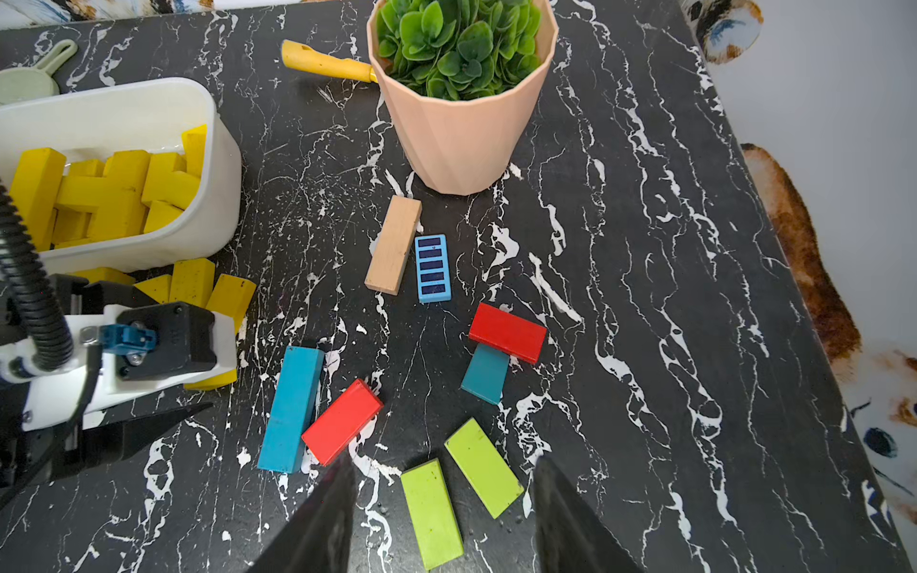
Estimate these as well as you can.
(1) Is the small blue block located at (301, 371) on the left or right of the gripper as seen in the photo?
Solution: left
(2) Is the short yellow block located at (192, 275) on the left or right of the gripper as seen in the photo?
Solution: left
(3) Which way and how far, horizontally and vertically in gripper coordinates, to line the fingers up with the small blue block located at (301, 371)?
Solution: left by 12.2 cm; down by 8.9 cm
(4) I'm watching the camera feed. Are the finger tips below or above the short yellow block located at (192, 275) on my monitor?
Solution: below
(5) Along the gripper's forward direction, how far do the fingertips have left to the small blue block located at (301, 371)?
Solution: 14.9 cm
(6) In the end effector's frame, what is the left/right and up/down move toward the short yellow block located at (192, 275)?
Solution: left by 23.8 cm; down by 3.5 cm
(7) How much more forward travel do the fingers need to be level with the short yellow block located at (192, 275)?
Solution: 21.0 cm
